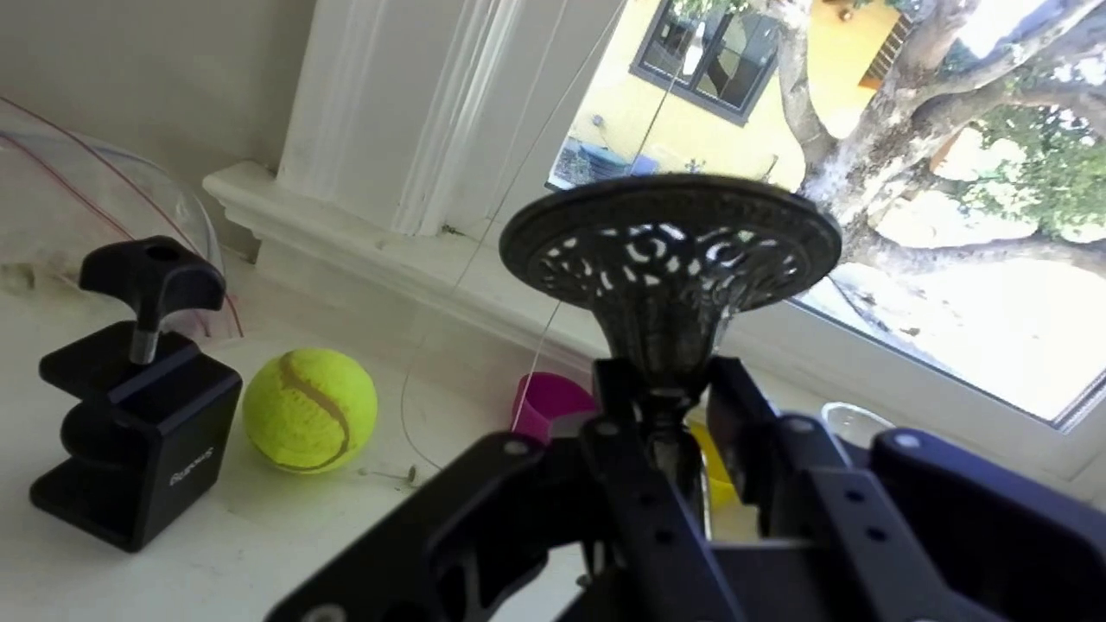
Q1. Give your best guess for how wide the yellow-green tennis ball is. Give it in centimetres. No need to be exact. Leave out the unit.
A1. 6

